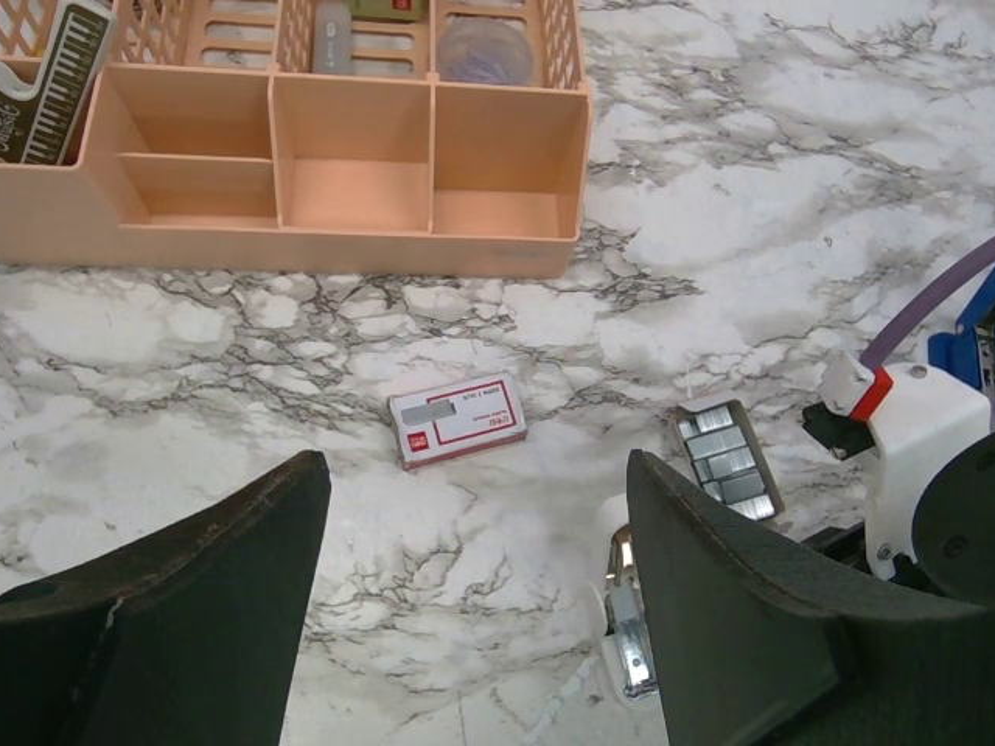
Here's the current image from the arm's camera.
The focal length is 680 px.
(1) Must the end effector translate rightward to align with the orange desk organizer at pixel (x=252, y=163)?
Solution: no
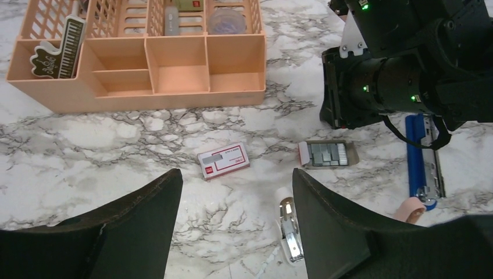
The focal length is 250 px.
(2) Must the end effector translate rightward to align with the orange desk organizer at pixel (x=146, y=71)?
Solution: no
